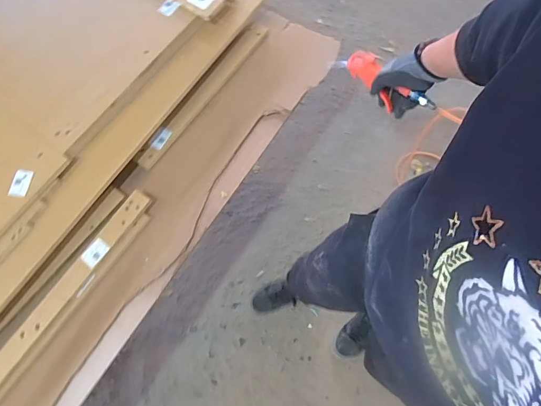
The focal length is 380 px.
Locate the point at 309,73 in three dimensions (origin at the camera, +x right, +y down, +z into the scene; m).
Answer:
(0.106, -0.357, 1.050)

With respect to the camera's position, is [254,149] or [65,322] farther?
[254,149]

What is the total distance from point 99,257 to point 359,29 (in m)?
1.527

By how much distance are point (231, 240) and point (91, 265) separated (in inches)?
26.48

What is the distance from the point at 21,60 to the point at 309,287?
0.957 m

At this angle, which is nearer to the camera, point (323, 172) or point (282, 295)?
point (282, 295)

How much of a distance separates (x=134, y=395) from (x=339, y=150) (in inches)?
47.58

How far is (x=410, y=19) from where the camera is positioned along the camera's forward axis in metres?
1.791

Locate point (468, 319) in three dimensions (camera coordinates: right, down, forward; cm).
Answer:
(15.1, 8.9, 29.8)

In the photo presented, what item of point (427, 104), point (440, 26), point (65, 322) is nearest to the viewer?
point (427, 104)

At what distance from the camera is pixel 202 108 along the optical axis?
104.5cm

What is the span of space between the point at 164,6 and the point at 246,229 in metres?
0.831

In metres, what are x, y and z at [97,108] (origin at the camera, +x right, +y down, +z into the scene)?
(-0.435, -0.239, 0.947)

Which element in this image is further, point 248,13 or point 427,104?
point 248,13

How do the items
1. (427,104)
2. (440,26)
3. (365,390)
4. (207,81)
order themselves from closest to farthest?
(427,104) → (207,81) → (365,390) → (440,26)

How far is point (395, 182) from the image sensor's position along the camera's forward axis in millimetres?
1543

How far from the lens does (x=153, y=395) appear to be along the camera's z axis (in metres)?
1.354

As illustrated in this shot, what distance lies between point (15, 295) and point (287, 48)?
93.4 centimetres

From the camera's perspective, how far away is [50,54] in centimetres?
101.3

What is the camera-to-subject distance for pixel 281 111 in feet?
3.397

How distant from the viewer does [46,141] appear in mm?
909

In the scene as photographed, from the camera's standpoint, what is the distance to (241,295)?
4.813 ft

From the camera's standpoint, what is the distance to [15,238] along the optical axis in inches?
34.17
